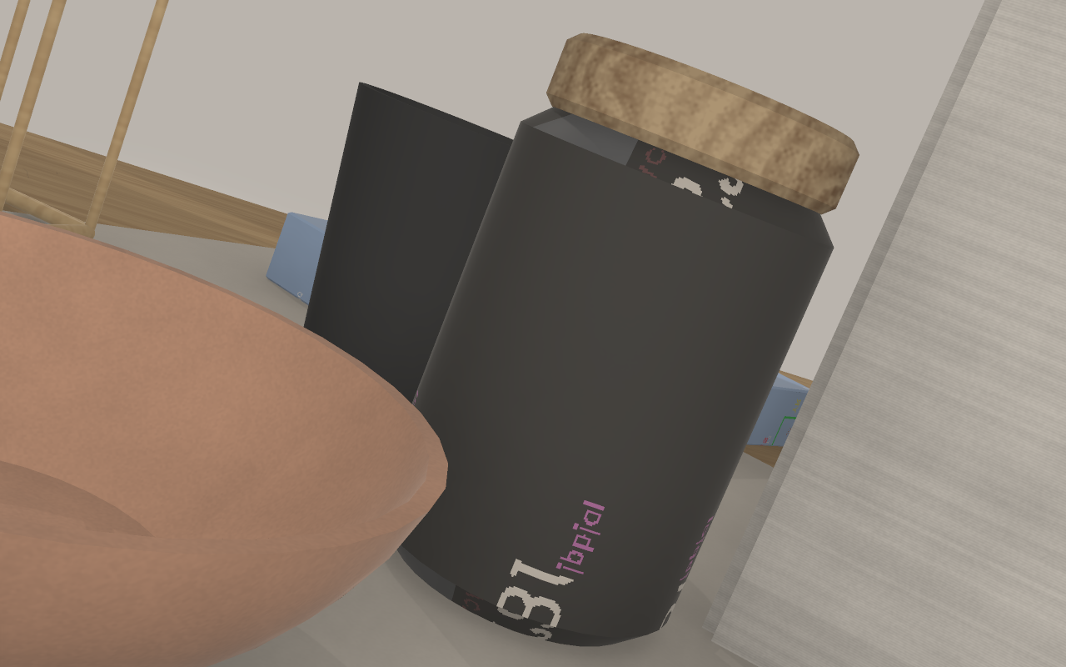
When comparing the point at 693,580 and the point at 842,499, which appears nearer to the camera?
the point at 842,499

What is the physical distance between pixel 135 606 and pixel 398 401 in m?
0.081

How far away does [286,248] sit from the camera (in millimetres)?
418

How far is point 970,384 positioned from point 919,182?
0.141ft

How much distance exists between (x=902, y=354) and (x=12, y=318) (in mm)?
173

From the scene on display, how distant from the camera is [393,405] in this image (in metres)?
0.193

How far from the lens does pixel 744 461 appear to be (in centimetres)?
43.8

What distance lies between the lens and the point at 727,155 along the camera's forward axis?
0.657ft

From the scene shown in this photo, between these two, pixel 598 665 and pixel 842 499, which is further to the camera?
pixel 842 499

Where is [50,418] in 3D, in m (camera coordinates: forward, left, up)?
(0.205, 0.086, -0.015)

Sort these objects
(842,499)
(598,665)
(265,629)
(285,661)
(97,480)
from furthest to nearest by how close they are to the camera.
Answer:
(842,499) > (598,665) > (97,480) > (285,661) > (265,629)

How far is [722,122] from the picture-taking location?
0.199 m

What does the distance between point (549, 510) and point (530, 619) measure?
22mm

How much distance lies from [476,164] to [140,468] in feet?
0.403

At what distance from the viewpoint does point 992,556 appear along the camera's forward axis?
0.232 metres

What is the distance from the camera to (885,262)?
0.238 m

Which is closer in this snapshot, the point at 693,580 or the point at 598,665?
the point at 598,665

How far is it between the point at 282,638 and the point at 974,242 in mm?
153

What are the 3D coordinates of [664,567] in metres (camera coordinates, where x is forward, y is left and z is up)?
(0.221, -0.025, -0.045)

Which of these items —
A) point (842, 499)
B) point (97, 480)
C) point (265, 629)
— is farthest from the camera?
point (842, 499)

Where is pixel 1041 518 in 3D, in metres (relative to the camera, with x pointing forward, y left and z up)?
(0.229, -0.101, -0.037)

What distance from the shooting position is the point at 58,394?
20.8 cm

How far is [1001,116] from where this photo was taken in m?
0.229
